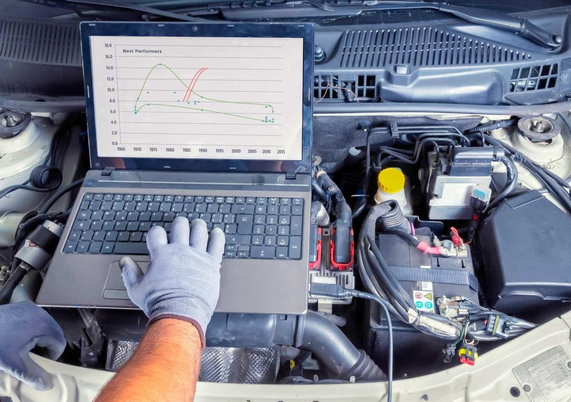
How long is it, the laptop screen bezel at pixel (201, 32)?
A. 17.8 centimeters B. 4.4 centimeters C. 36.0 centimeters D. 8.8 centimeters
C. 36.0 centimeters
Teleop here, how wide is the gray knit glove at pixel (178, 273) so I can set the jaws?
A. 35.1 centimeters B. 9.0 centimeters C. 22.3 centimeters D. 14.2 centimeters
D. 14.2 centimeters
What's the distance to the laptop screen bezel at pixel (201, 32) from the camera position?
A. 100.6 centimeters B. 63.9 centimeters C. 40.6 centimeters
A. 100.6 centimeters
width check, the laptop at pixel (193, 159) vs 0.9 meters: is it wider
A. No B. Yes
A. No
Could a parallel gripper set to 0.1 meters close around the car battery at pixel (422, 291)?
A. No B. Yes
A. No
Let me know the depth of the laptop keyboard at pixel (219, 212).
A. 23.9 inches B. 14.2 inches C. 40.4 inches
C. 40.4 inches
